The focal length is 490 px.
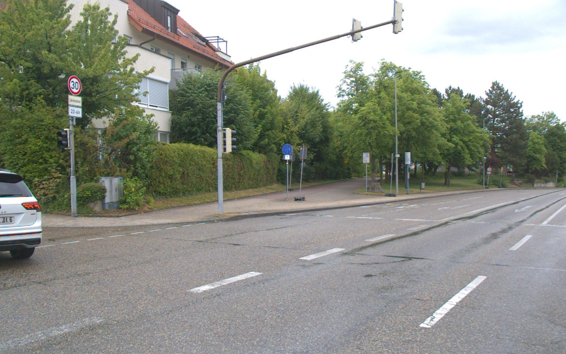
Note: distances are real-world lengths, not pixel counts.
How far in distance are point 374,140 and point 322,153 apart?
17.5 metres

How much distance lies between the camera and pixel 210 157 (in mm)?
25776

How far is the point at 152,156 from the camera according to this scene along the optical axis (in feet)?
62.5

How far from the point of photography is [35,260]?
347 inches

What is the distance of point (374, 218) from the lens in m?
17.5

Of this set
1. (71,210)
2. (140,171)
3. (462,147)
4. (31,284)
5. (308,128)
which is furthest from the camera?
(462,147)

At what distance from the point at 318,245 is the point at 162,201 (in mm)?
11253

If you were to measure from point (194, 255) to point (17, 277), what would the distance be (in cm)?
298

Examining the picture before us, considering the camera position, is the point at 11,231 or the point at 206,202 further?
the point at 206,202

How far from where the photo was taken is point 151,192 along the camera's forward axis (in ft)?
66.4

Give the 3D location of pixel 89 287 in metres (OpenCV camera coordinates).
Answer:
(-2.75, 1.49, 6.98)

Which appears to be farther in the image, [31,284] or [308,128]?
[308,128]

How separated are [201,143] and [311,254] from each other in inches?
789

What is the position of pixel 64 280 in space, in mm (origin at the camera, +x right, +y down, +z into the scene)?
(-3303, 1492, 7422)

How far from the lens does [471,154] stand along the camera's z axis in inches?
2264

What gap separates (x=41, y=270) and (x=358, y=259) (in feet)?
18.0

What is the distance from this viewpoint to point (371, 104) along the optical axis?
35024 mm

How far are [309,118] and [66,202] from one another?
2775 cm

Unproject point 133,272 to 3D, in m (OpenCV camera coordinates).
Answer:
(-2.47, 1.50, 8.11)

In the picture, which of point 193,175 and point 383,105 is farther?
point 383,105

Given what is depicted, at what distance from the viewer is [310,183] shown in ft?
160

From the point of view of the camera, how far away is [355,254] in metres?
9.53

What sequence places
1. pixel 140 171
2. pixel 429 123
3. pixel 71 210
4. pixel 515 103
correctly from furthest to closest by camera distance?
pixel 515 103 → pixel 429 123 → pixel 140 171 → pixel 71 210
